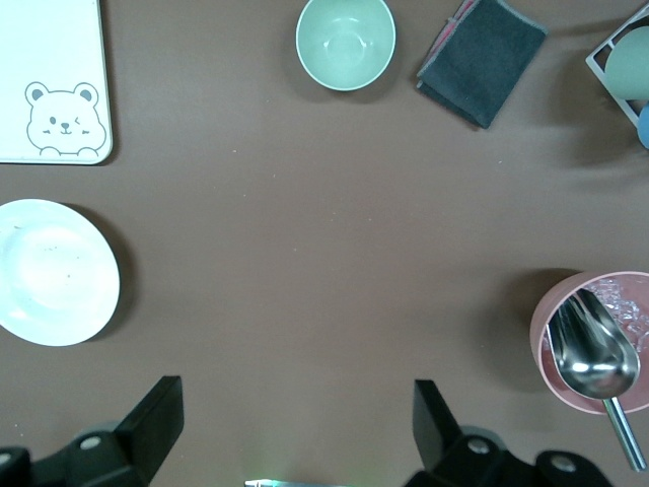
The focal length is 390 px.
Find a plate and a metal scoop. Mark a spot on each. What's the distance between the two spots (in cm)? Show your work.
Plate: pixel (59, 274), depth ≈ 60.0 cm
Metal scoop: pixel (595, 359), depth ≈ 51.5 cm
Gap across the image ≈ 77.6 cm
Depth gap = 60.0 − 51.5 = 8.5 cm
Distance = √(gap across the image² + depth gap²) = √(77.6² + 8.5²) = 78.1 cm
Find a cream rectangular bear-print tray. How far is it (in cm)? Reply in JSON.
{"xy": [55, 116], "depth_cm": 55.3}
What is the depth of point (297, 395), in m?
0.631
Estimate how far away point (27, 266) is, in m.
0.600
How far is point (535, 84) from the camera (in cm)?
51.9
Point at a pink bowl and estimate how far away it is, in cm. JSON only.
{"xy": [630, 278], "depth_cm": 51.8}
